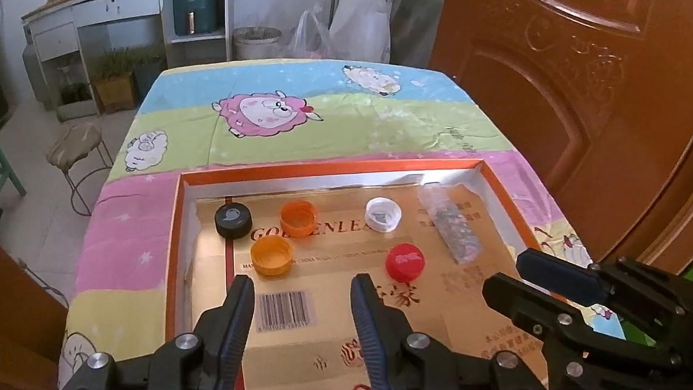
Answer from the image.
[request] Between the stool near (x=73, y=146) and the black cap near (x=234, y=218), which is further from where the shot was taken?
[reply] the stool
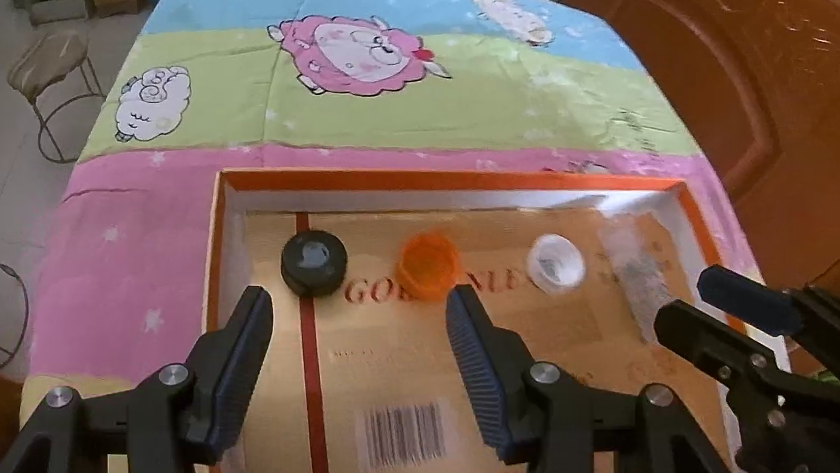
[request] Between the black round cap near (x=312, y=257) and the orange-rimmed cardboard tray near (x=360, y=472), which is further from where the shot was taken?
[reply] the black round cap
